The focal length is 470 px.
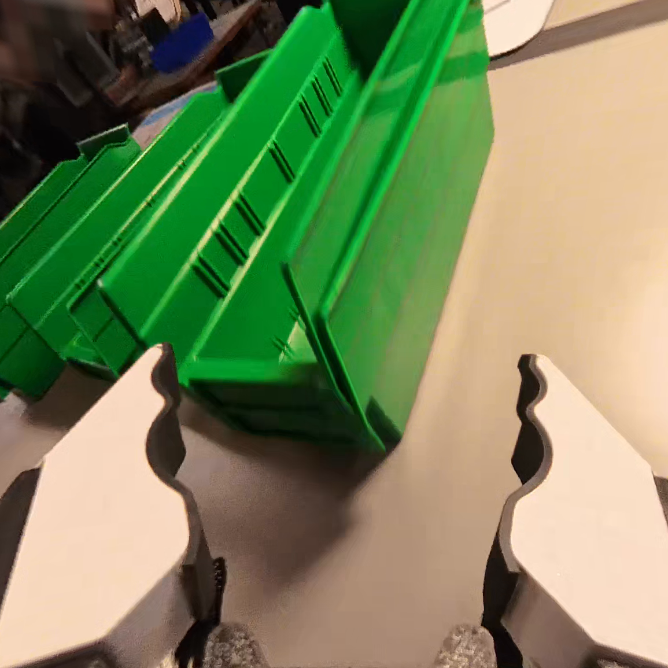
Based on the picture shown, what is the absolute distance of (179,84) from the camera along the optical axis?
7.740 feet

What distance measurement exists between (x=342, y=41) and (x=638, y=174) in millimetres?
219

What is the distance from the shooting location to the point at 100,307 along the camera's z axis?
29.8cm

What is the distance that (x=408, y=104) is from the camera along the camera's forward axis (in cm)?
22.7

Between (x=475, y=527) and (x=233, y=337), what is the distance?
0.15 metres

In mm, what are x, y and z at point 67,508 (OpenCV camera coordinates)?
(-44, 30, 76)

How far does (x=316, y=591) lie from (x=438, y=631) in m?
0.06

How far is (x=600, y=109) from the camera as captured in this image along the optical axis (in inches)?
13.05

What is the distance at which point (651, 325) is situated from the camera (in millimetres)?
211

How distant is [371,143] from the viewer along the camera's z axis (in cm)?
19.8

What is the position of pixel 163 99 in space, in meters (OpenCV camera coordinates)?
(-0.829, -1.109, 2.468)

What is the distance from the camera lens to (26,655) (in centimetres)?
5.5

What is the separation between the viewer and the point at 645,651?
0.05m

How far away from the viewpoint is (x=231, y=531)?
0.815 ft

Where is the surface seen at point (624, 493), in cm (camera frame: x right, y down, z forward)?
(5.2, 2.9, 7.9)

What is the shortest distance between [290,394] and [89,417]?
0.10m
